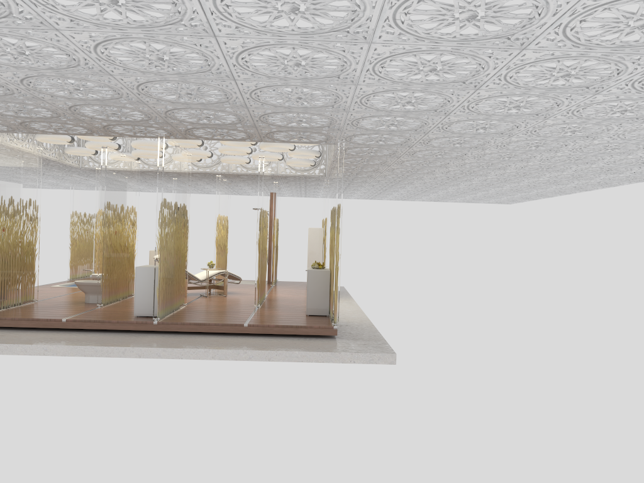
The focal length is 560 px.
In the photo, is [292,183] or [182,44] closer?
[182,44]

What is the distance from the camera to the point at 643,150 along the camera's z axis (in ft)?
29.4

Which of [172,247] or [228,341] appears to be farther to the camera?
[172,247]

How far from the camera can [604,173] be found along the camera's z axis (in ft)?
39.0

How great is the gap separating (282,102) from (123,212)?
4695mm

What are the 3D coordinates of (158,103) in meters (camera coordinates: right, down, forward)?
(-1.97, -1.67, 6.74)

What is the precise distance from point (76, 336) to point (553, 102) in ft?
21.4

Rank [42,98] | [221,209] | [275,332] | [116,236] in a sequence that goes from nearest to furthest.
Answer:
1. [42,98]
2. [275,332]
3. [116,236]
4. [221,209]

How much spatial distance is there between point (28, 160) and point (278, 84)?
5377 millimetres

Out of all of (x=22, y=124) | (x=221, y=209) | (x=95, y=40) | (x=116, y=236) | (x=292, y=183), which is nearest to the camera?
(x=95, y=40)

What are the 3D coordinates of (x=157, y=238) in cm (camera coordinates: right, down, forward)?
(-228, -5, 773)

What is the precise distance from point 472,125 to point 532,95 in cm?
164

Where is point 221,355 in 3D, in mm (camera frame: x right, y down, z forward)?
(-1228, 1381, 6784)

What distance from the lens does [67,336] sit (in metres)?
7.33

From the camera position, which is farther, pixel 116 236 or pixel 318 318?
pixel 116 236

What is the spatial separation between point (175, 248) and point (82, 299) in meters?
2.60

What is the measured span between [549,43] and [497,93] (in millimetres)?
1514

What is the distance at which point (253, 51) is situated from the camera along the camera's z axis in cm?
476

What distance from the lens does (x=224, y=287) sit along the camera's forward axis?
1153 centimetres

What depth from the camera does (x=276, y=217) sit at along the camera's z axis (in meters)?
13.9

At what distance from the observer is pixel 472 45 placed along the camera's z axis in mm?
4439

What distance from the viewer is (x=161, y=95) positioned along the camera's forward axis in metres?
6.37

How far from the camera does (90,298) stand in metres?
9.52
